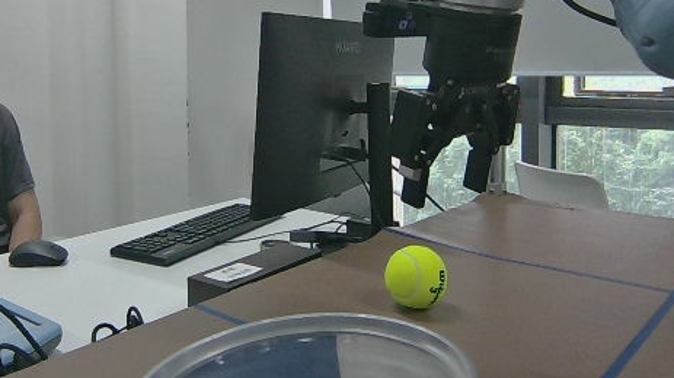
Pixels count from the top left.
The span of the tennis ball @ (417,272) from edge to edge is 6.6 centimetres.
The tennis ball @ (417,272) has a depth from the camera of 73.4 centimetres.
